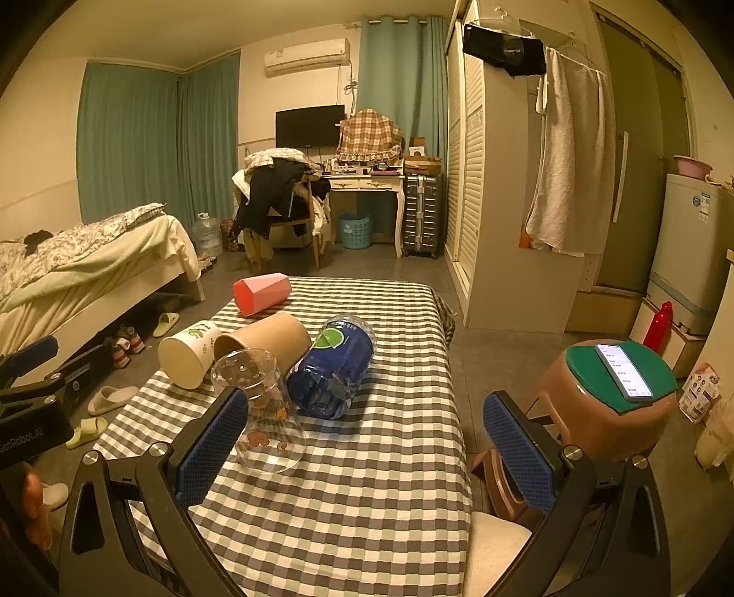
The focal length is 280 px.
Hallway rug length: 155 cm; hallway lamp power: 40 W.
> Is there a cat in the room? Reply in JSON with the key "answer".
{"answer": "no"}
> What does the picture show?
A gripper reaches toward several cups on a checkered cloth in a bedroom with a bed, a desk and teal curtains.
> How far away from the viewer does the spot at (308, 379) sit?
25.4 cm
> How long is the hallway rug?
The hallway rug is 155 cm long.
